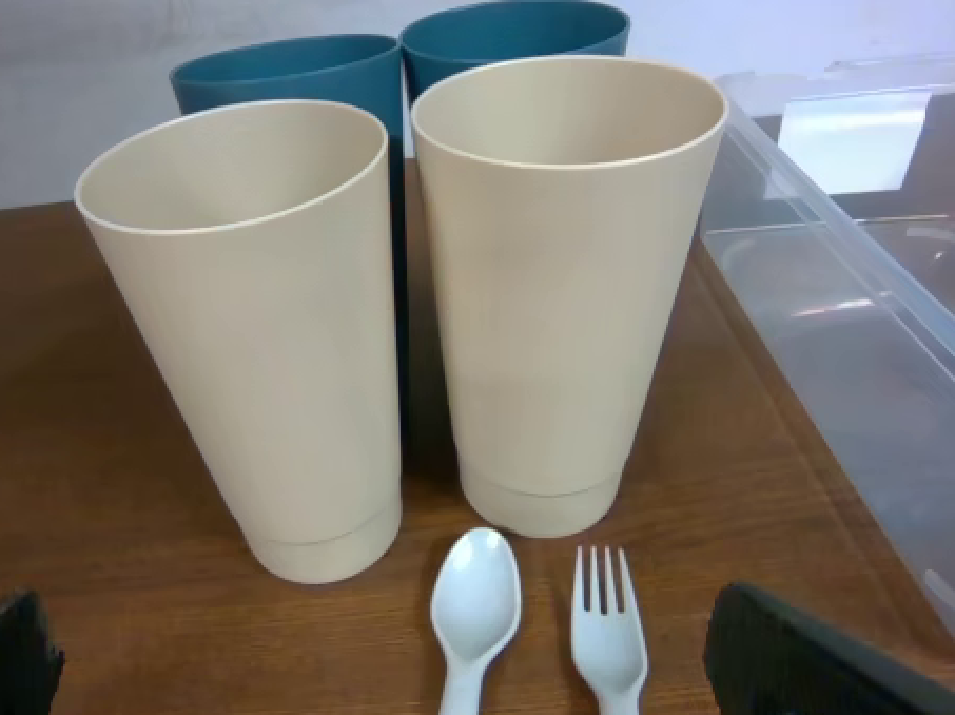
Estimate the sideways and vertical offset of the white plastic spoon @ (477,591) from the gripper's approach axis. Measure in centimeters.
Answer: right 3.4 cm, then down 11.3 cm
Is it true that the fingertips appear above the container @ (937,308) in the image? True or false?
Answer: false
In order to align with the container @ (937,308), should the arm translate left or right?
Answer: right
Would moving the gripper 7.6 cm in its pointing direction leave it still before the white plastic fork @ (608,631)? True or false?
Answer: true
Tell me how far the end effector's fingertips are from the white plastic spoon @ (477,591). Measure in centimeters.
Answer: 17.4 cm
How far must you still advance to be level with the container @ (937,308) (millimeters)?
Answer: 122 mm
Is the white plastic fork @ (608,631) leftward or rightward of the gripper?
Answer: right
